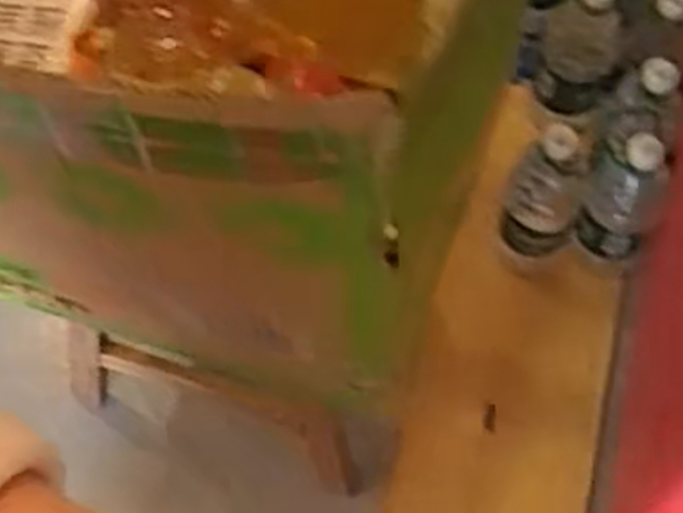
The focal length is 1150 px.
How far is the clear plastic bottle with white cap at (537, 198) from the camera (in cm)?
127.1
